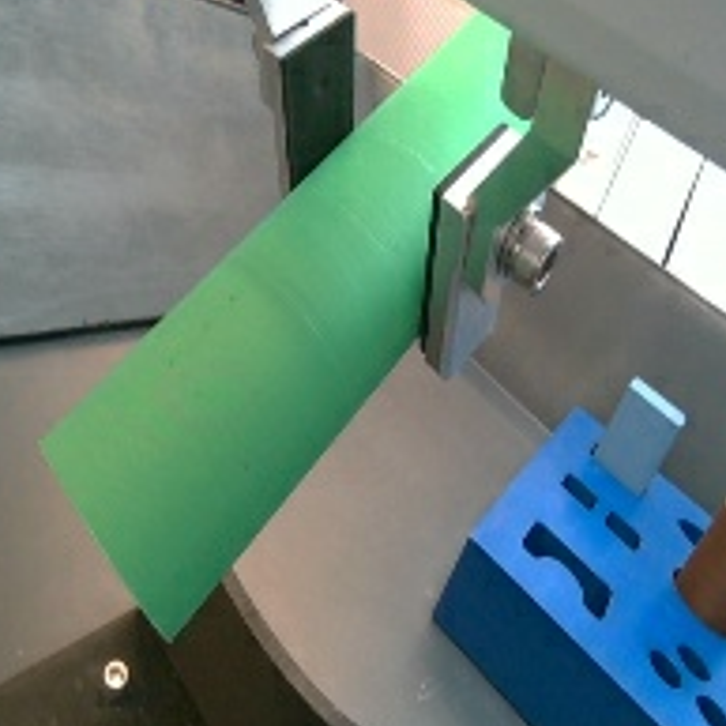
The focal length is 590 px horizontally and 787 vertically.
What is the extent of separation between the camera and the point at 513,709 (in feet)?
1.033

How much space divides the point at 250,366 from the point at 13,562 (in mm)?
209

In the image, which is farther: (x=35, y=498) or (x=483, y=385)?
(x=483, y=385)

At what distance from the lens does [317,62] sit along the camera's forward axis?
0.131m

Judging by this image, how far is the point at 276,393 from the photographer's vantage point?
111mm

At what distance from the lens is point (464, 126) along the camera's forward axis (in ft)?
0.437

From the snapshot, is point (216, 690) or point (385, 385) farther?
point (385, 385)

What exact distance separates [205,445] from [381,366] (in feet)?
0.132

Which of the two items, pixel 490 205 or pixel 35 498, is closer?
pixel 490 205

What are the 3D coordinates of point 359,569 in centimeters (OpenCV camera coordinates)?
(-0.2, 9.0, 33.9)

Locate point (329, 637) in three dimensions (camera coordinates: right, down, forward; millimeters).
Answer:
(-17, 105, 298)

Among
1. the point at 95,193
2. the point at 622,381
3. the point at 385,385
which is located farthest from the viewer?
the point at 622,381

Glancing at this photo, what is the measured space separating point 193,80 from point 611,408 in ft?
1.394

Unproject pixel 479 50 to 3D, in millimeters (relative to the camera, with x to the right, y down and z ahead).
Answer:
(28, -57, 143)

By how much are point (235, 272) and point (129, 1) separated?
408 mm

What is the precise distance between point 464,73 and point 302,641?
0.223 m

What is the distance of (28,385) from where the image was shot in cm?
33.1

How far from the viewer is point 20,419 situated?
1.026ft

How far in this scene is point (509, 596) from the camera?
0.308 m

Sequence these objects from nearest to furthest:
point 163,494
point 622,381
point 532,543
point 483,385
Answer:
1. point 163,494
2. point 532,543
3. point 622,381
4. point 483,385

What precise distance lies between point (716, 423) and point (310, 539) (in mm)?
372

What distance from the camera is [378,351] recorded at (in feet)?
0.404

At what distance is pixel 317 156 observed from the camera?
14.3 centimetres
